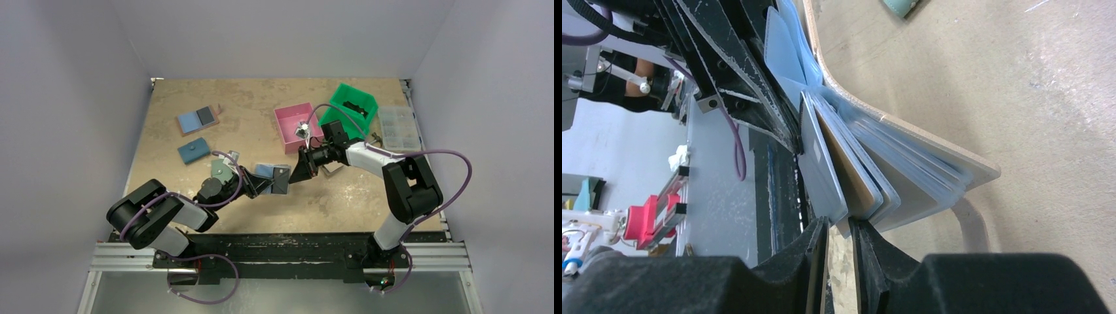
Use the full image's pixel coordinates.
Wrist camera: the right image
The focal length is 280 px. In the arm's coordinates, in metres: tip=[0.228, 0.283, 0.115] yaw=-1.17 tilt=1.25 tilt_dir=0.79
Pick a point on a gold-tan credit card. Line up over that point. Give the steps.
Gold-tan credit card: at (849, 176)
Where the gripper would land: (944, 238)
Gap right in the image ≈ 0.026 m (measured parallel to the ground, though from here the point appears left of the landing spot)
Gap up in the image ≈ 0.020 m
Image right, in the arm's axes = (cos(yaw), sin(yaw)) = (cos(-1.17), sin(-1.17)) = (0.390, -0.921)
Image up, in the arm's axes = (-sin(yaw), cos(yaw)) = (0.921, 0.390)
Move = gap right * image right + gap up * image up = 0.026 * (0.390, -0.921) + 0.020 * (0.921, 0.390) = (0.029, -0.016) m
Goal = tip + move = (0.228, 0.283) + (0.029, -0.016) = (0.257, 0.267) m
Length of the move = sqrt(0.029^2 + (-0.016)^2) = 0.033 m
Lined up already (within 0.02 m)? 0.033 >= 0.02, so no
